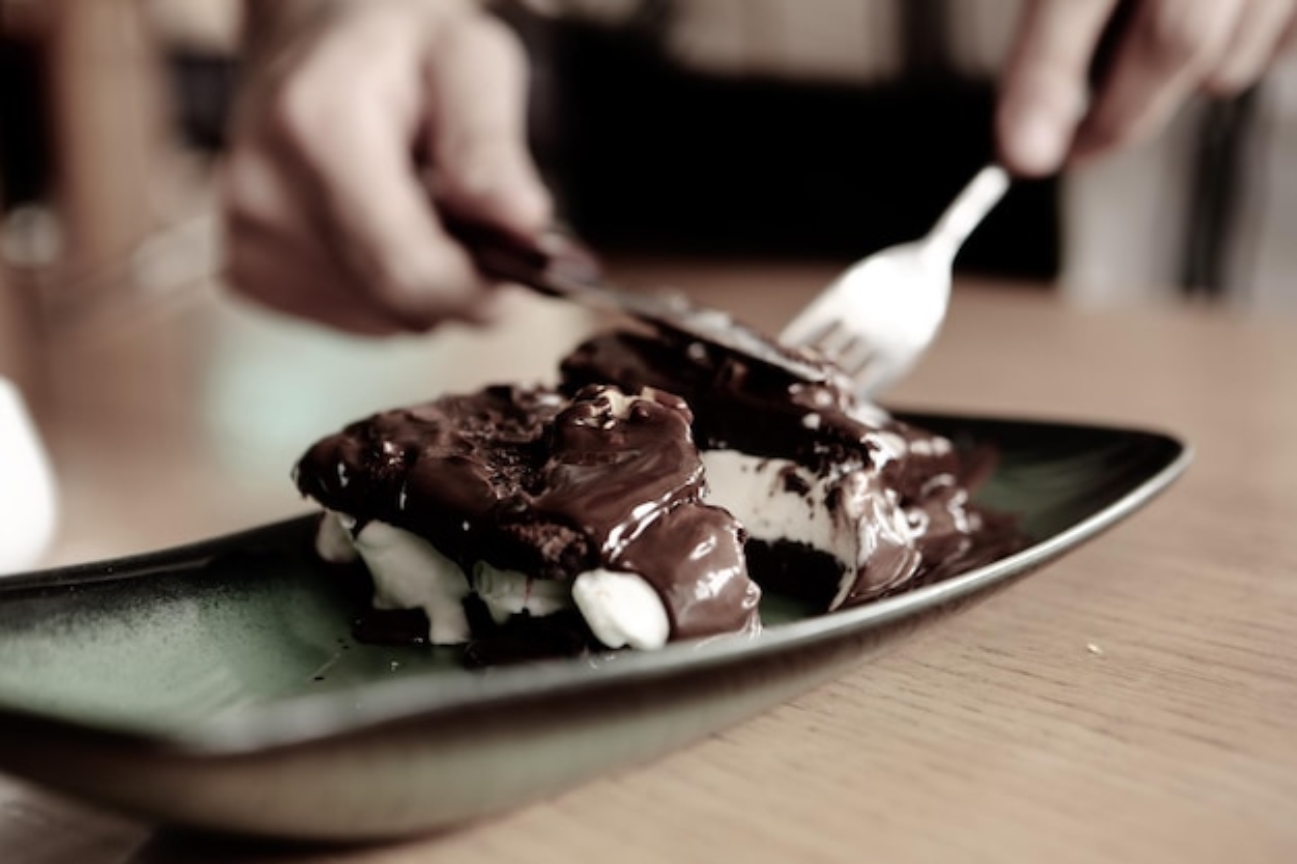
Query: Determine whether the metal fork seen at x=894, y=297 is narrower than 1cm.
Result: nope
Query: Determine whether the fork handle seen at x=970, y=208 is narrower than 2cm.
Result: yep
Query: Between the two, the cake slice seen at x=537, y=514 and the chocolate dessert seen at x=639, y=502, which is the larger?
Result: the chocolate dessert
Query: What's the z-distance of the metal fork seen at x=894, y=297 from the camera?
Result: around 50.1cm
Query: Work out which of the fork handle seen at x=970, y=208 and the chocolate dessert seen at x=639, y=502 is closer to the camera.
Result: the chocolate dessert
